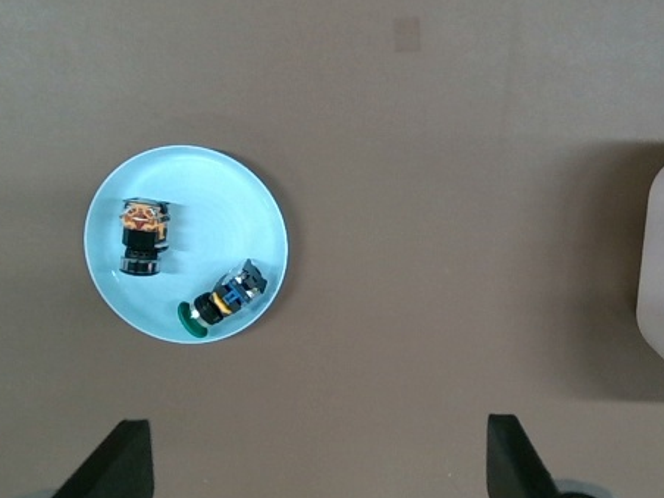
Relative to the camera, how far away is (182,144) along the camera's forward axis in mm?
523

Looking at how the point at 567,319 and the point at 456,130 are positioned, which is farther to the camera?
the point at 567,319

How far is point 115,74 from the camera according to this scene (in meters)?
0.509

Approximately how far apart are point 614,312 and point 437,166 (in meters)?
0.225

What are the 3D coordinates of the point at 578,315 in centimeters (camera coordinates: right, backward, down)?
(23.8, -54.2, 6.4)

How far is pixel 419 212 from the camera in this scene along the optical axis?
526 millimetres

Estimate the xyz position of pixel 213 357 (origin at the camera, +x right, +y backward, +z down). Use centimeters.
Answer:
(-11.5, -56.8, 10.5)

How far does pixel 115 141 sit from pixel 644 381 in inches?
21.96

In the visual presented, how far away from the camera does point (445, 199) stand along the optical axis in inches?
20.55

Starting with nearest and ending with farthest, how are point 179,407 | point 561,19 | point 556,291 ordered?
point 561,19 → point 556,291 → point 179,407

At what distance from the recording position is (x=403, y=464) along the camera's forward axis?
0.586m

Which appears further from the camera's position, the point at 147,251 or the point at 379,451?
the point at 379,451

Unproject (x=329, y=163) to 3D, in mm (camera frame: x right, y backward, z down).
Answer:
(-2, -520, -78)

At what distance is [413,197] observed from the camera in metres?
0.523

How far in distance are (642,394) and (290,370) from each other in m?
0.351

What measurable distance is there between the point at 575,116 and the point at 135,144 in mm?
401

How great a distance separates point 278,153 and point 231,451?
0.304 metres

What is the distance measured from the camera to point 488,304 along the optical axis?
54.4 cm

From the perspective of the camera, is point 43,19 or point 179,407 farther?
point 179,407

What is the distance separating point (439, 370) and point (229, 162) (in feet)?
0.929

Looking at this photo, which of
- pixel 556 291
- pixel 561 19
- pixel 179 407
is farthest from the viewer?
pixel 179 407

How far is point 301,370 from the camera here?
22.35 inches

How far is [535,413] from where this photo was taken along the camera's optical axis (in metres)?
0.568
